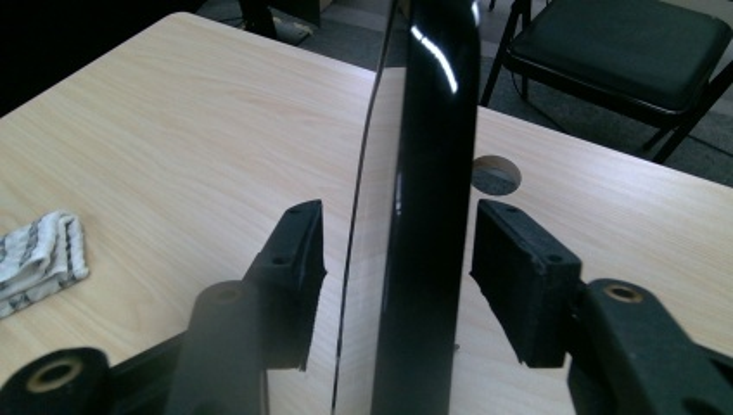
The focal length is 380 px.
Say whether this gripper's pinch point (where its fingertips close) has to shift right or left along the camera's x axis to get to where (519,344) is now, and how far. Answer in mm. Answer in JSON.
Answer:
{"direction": "right", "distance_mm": 24}

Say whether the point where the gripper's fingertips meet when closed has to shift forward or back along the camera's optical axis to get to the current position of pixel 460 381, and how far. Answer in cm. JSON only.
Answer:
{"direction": "forward", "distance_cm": 14.5}

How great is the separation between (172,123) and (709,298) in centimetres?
52.8

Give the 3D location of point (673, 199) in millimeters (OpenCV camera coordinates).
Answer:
(270, -6, 327)

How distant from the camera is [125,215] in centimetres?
35.8

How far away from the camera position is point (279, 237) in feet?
0.280

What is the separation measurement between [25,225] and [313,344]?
1.028 ft

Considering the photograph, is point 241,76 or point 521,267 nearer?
point 521,267

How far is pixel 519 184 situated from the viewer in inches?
13.76

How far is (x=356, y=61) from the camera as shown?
1.521 metres

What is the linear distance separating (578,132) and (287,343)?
4.463 feet

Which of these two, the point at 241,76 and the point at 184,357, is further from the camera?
the point at 241,76

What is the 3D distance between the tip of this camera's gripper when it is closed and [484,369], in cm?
19.7

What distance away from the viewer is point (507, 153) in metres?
0.371

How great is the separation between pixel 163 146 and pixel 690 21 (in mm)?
1094

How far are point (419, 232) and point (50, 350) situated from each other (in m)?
0.352

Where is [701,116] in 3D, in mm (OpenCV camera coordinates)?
(656, -177, 730)

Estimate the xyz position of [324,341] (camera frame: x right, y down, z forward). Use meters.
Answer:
(-0.031, 0.100, 0.278)

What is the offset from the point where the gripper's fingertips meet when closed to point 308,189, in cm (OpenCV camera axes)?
(-6.4, -2.4, 24.9)

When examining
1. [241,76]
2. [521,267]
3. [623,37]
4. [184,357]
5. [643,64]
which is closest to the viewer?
[184,357]

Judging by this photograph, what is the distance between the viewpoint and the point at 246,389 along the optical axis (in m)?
0.047

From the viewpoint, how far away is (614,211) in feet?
1.064

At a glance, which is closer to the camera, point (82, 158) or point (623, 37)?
point (82, 158)

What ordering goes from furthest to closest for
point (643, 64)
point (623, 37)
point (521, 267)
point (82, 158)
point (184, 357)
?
point (623, 37) > point (643, 64) > point (82, 158) > point (521, 267) > point (184, 357)

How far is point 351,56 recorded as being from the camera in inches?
60.87

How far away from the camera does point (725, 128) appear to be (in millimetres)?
1230

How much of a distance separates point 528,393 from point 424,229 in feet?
0.788
